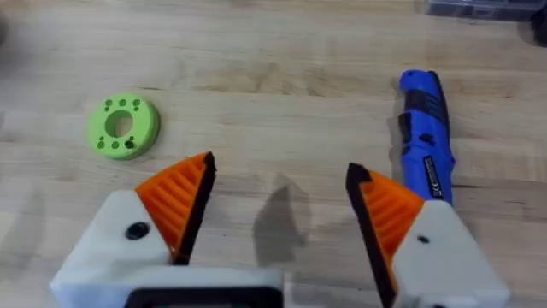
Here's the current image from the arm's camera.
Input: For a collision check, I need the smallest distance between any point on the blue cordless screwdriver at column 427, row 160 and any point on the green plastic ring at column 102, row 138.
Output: approx. 293 mm
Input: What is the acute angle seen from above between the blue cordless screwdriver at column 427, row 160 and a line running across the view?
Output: approx. 85 degrees
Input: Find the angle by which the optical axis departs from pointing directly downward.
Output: approx. 16 degrees
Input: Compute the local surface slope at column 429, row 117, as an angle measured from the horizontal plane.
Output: approx. 6 degrees
